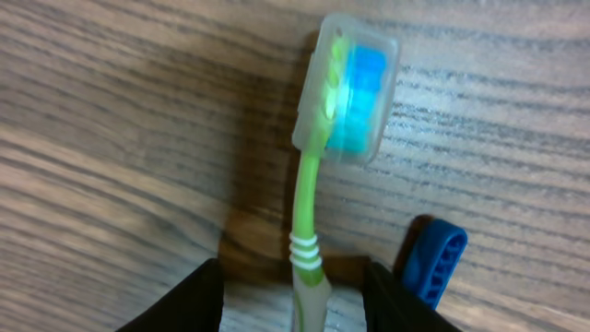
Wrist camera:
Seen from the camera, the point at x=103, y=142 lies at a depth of 9.5 centimeters.
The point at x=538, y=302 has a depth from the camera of 9.7 centimeters.
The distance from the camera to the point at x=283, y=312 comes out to 10.0 centimeters.
